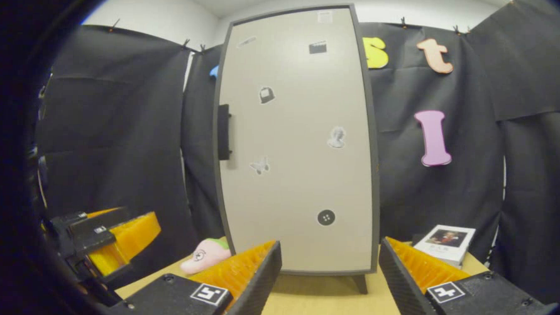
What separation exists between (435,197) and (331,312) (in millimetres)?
875

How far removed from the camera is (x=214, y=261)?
67.1 cm

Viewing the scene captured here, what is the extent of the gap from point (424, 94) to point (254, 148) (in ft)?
3.20

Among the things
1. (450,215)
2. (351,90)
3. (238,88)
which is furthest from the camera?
(450,215)

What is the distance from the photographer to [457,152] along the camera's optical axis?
764mm

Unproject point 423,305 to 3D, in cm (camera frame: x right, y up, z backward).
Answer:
(5.5, -7.3, -4.6)

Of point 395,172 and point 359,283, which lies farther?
point 395,172

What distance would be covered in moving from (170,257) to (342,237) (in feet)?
3.92

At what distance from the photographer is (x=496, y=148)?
0.49m

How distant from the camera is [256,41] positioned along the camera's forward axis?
1.543 feet

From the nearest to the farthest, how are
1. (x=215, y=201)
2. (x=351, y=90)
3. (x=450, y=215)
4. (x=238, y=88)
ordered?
(x=351, y=90) < (x=238, y=88) < (x=450, y=215) < (x=215, y=201)

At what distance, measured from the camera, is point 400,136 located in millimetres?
901

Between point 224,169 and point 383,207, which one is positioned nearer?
point 224,169

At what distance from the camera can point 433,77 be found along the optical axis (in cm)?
79.5

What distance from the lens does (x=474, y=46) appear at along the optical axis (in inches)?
19.37

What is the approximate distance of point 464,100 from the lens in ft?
2.18

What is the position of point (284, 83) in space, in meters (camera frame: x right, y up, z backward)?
(0.003, 0.195, -0.440)

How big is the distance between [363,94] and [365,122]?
72mm

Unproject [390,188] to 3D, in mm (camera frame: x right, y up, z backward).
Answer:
(575, -185, -925)

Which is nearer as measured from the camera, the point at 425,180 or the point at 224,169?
the point at 224,169

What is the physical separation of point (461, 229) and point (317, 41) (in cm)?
94.8

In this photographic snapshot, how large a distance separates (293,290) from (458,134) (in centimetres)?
114.4

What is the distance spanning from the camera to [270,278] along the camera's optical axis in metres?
0.11
